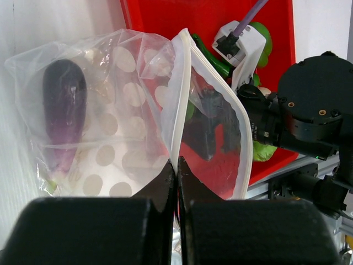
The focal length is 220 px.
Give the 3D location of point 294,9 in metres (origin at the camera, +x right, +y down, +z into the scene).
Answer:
(0.268, -0.277, 0.483)

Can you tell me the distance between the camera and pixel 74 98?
27.4 cm

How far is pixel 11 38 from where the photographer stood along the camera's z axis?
0.249 metres

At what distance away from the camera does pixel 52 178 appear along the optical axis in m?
0.278

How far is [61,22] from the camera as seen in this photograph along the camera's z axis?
0.271 meters

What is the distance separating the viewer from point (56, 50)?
10.56 inches

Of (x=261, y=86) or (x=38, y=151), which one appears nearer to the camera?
(x=38, y=151)

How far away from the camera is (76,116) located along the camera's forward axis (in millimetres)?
277

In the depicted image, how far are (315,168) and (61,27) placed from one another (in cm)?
65.5

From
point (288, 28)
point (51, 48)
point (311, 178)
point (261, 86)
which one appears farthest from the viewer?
point (311, 178)

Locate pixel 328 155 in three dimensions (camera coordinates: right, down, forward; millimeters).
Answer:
(148, 23, 207)

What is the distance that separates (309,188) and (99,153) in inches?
19.01

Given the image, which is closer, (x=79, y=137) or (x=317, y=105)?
(x=317, y=105)

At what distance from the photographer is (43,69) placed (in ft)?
0.863

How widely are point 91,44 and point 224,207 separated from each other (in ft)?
0.983

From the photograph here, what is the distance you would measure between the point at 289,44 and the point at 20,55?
410 mm

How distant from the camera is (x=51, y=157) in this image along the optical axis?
0.897 ft
